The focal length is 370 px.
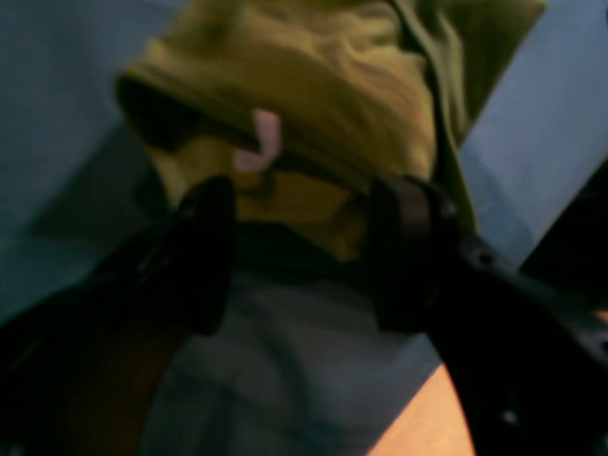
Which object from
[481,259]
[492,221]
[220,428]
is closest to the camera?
[481,259]

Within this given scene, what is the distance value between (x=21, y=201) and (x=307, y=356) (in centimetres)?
14.9

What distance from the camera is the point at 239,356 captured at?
0.583 ft

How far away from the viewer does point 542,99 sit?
0.975 ft

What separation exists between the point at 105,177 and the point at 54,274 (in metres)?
0.05

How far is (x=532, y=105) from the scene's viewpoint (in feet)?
0.95

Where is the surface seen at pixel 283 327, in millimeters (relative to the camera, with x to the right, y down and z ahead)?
(-10, 51, 188)

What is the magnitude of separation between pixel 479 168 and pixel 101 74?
0.24 metres

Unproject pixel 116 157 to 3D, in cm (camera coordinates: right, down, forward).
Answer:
(-8.9, -3.3, 17.6)

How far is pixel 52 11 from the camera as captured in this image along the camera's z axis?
0.594 ft

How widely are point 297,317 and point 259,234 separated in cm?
4.8

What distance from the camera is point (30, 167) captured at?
163 millimetres

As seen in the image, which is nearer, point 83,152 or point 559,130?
point 83,152

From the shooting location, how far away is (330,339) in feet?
0.64

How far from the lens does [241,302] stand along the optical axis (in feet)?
0.60

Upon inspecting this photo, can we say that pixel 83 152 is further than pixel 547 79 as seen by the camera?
No

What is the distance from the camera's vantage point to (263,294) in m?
0.19

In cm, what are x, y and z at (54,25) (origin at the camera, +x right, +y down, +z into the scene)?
(-12.0, -9.7, 18.0)

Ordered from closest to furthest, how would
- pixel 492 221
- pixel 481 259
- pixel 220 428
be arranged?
pixel 481 259, pixel 220 428, pixel 492 221

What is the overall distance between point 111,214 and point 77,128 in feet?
0.14

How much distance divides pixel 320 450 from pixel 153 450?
0.08 m

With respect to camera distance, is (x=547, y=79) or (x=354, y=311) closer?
(x=354, y=311)

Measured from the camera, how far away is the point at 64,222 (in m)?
0.16
